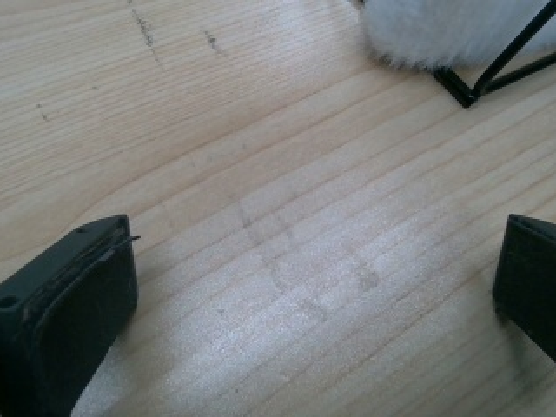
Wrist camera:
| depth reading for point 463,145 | 12.1 centimetres |
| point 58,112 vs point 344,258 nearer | point 344,258 |
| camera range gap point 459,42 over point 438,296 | 2.2 centimetres |
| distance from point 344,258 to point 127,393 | 6.5 centimetres |
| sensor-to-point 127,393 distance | 9.1 centimetres |
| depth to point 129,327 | 9.8 centimetres |
